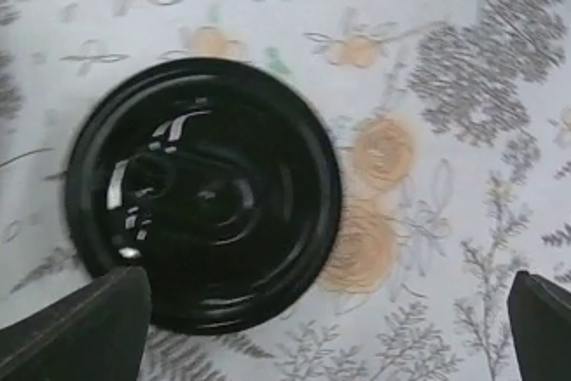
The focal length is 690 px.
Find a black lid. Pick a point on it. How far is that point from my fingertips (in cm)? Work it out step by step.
Where the fingertips would meet: at (329, 288), depth: about 14.9 cm
Black lid: at (203, 182), depth: about 24.2 cm
Forward = object depth - fingertip depth = 24.2 - 14.9 = 9.3 cm
Right of the fingertips: about -4.5 cm
Down from the fingertips: about -2.6 cm
Distance = sqrt(forward^2 + right^2 + down^2) = sqrt(9.3^2 + (-4.5)^2 + (-2.6)^2) = 10.7 cm
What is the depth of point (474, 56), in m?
0.292
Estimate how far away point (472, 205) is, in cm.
29.9
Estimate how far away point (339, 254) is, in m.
0.285
